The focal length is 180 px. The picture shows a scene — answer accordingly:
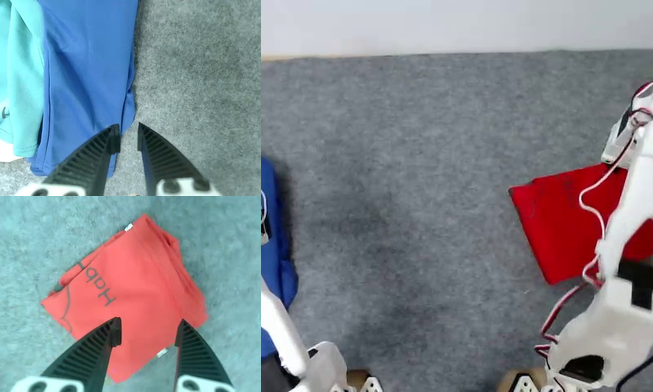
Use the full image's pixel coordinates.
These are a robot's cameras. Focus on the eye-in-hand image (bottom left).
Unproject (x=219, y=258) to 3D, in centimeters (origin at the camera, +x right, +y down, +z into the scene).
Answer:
(10.3, -4.3, 22.2)

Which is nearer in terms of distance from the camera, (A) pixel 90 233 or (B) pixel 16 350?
(A) pixel 90 233

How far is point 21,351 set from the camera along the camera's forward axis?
0.865 feet

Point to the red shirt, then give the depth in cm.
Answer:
(130,286), 22.2 cm

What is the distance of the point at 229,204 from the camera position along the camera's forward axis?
0.680 feet

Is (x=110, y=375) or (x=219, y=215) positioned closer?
(x=219, y=215)

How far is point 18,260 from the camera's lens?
23.5cm

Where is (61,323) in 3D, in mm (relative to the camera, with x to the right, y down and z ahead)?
(-95, 38, 239)

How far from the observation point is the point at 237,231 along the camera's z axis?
214mm

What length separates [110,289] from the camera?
0.23 m

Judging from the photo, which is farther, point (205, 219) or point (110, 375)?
point (110, 375)

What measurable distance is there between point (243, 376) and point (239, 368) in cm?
1.4

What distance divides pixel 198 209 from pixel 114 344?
0.18 m

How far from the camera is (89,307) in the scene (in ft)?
0.76

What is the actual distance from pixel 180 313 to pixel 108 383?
0.15 m

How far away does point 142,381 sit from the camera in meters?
0.26

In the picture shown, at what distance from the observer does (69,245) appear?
228 mm

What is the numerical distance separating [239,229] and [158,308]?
13.1 centimetres
